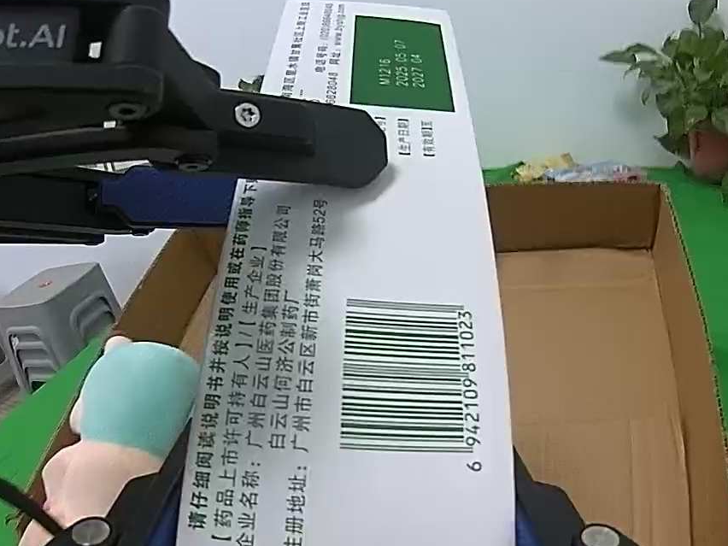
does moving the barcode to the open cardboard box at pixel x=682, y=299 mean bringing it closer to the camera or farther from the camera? farther
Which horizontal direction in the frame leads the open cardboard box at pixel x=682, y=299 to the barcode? left
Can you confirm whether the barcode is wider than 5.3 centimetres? no
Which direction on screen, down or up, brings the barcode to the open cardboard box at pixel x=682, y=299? up
